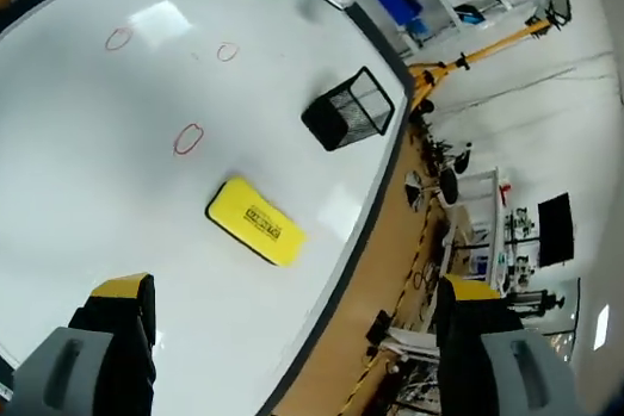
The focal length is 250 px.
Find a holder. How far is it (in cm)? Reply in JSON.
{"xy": [350, 107], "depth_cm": 29.8}
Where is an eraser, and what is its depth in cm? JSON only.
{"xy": [254, 223], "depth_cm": 25.1}
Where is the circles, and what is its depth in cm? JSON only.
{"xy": [190, 141], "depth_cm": 25.6}
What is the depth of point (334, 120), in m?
0.33
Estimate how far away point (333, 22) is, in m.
0.49
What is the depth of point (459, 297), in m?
0.06
